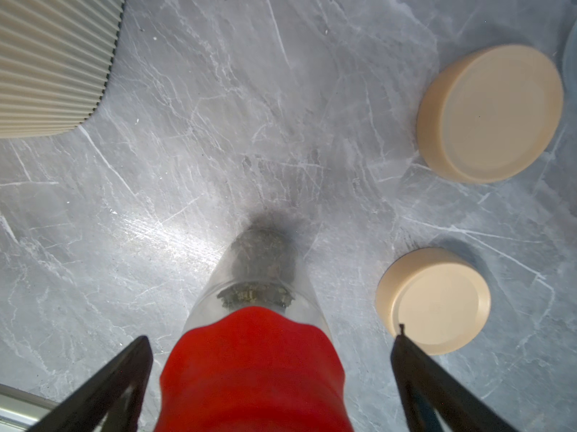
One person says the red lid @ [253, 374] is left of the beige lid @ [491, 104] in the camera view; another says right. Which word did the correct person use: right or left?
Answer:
Left
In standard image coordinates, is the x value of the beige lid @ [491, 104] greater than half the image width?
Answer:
Yes
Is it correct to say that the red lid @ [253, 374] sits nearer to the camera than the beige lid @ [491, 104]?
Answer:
Yes
